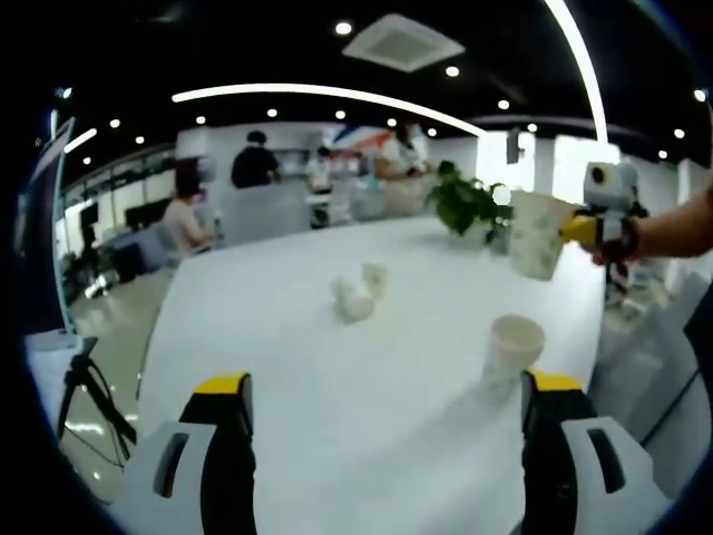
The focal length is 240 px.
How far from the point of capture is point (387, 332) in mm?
407

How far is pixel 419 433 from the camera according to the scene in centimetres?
22.3

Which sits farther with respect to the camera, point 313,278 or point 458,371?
point 313,278

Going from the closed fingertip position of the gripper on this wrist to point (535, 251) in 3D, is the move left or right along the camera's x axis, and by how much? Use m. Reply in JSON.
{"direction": "right", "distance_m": 0.148}

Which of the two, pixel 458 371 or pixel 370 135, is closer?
pixel 458 371

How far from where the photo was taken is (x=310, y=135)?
451.1cm

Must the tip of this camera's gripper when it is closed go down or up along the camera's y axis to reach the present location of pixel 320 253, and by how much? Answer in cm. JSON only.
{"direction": "up", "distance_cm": 12.2}

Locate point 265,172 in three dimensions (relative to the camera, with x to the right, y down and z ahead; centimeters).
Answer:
(-116.2, -103.0, 204.6)

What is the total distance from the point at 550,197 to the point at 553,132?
6.08 m

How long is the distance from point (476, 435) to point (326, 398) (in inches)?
7.43

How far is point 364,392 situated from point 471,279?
0.45 m

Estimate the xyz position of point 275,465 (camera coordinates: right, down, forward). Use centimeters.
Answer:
(-11.0, 20.0, 17.0)

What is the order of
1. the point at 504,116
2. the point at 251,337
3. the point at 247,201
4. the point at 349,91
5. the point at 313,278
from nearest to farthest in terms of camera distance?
the point at 251,337 → the point at 313,278 → the point at 247,201 → the point at 349,91 → the point at 504,116

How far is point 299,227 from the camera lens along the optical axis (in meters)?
1.13

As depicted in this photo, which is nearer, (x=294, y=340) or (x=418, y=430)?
(x=418, y=430)

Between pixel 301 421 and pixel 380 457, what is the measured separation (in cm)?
10.2

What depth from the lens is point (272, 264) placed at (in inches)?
28.14

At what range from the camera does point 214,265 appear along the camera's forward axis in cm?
70.7

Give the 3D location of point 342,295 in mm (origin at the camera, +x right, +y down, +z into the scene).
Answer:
(-69, 39, 428)

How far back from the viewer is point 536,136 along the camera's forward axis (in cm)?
403.9

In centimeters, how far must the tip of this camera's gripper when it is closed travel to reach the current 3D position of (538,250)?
17.8

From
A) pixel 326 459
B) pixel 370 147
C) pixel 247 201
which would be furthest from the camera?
pixel 370 147

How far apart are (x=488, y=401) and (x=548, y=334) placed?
8.90 inches

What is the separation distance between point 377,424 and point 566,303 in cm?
55.2

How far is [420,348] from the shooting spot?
366 mm

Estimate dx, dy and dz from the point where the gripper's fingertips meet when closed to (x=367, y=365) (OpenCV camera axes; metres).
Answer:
(-0.017, 0.082, 0.206)

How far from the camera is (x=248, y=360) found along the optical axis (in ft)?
1.04
